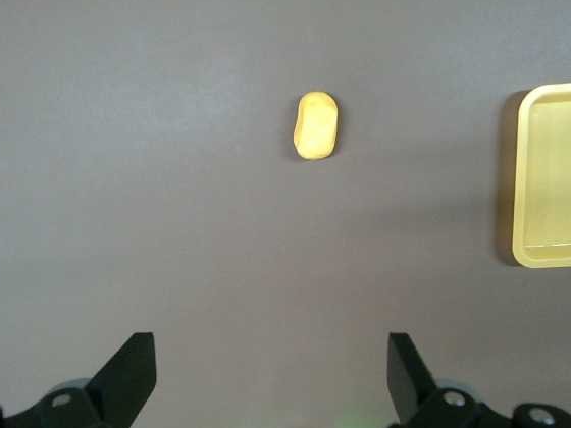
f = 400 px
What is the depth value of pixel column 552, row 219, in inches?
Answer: Approx. 22.5 in
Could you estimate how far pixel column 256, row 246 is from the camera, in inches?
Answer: Approx. 24.1 in
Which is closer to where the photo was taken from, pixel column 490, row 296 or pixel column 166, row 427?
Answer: Pixel column 490, row 296
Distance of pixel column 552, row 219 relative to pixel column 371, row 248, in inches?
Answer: Approx. 10.6 in
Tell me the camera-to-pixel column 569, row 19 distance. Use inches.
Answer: Approx. 20.3 in
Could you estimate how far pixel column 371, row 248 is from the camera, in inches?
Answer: Approx. 23.7 in
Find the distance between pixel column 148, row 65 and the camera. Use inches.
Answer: Approx. 22.3 in
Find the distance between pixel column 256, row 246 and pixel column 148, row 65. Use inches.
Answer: Approx. 12.0 in
